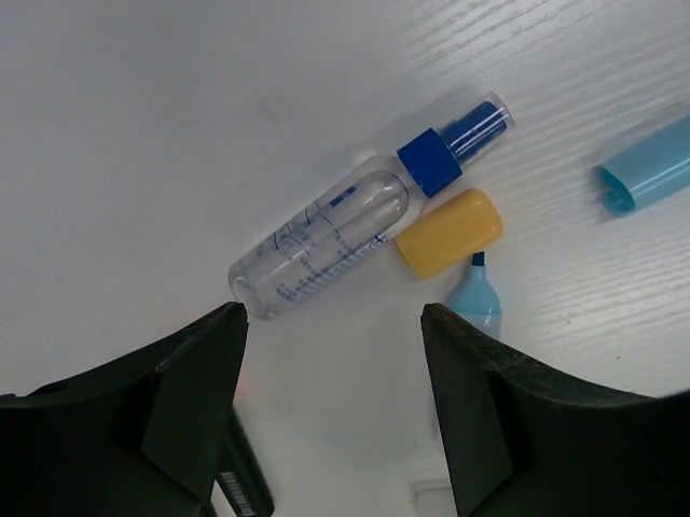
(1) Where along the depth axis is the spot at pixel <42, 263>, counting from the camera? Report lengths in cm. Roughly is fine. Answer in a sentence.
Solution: The spot at pixel <42, 263> sits 23 cm from the camera.
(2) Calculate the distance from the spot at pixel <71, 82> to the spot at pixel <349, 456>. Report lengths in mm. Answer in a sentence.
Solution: The spot at pixel <349, 456> lies at a distance from the spot at pixel <71, 82> of about 235 mm.
